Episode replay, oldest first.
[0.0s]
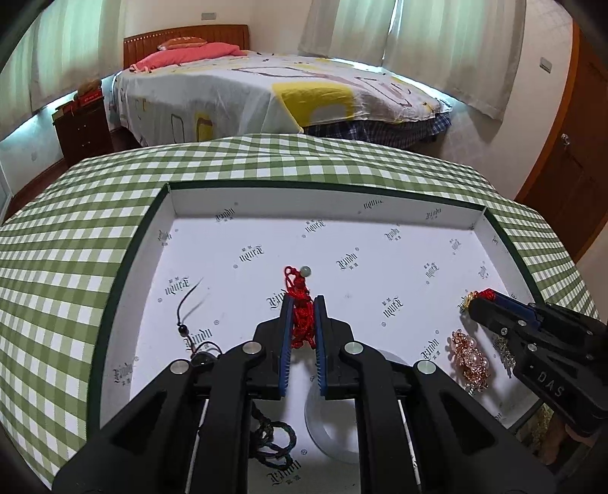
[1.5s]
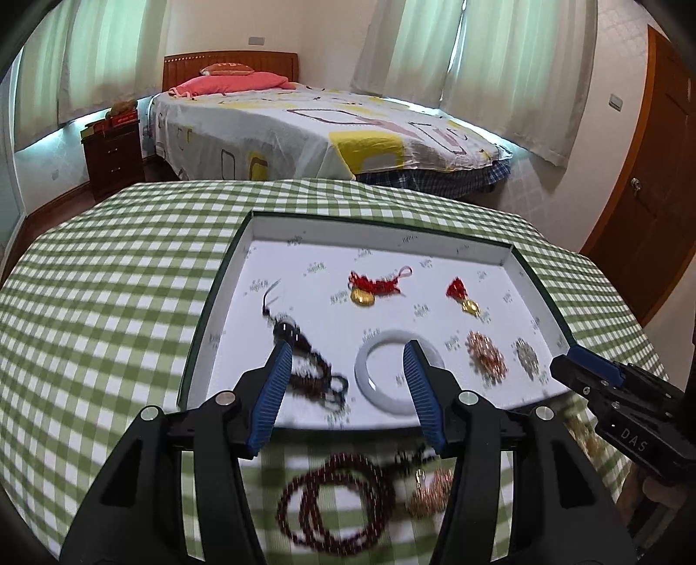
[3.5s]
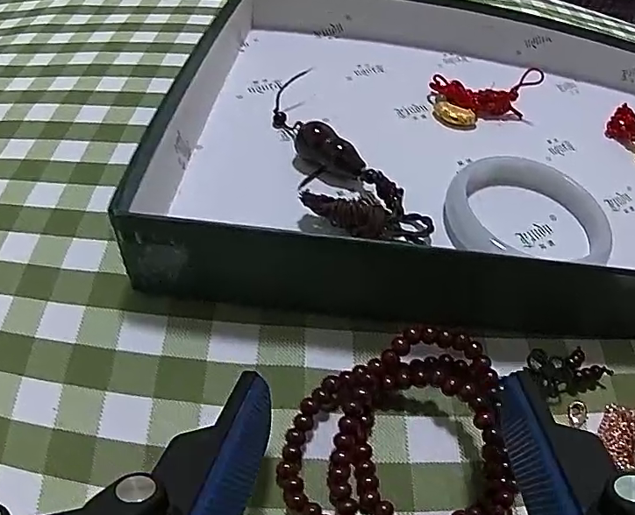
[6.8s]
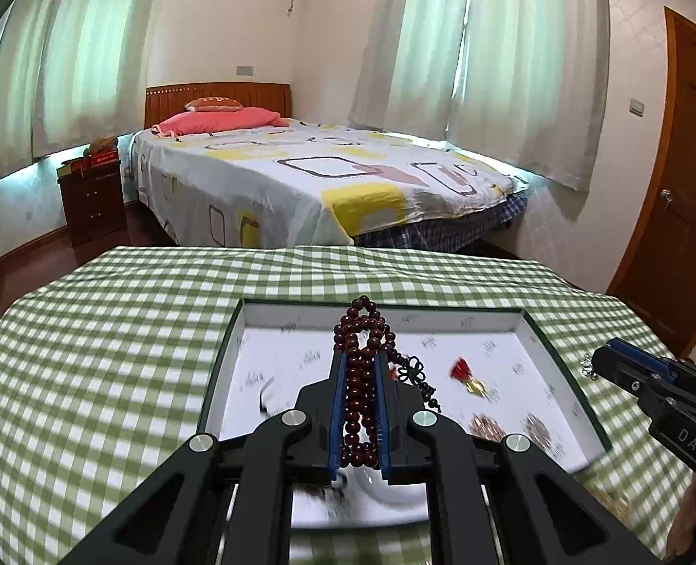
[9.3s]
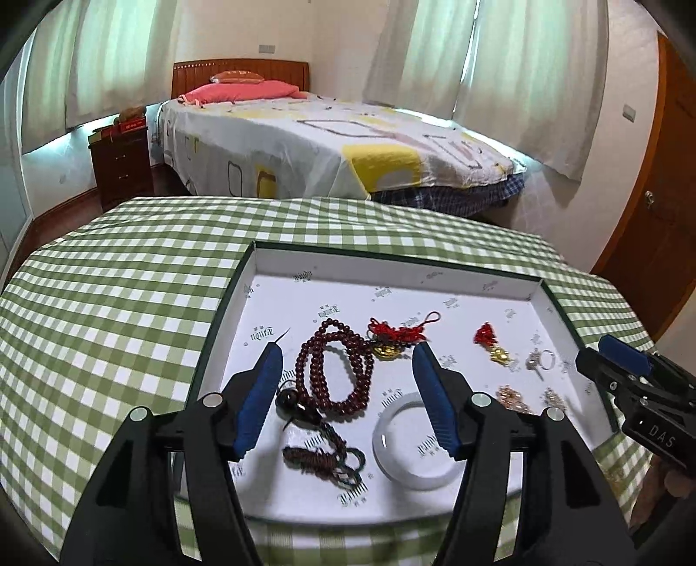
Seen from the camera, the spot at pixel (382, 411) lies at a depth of 6 inches.
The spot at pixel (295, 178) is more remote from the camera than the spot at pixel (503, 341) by 10 inches.
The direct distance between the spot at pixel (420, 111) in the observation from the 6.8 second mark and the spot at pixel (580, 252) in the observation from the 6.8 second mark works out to 50 inches.
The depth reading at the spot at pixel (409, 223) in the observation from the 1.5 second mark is 14 inches.
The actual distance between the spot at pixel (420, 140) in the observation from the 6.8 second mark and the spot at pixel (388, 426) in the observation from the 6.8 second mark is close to 78 inches.
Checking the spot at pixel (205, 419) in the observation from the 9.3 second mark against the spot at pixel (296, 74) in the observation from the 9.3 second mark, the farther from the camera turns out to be the spot at pixel (296, 74) in the observation from the 9.3 second mark.
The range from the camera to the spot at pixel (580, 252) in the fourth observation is 52 inches.
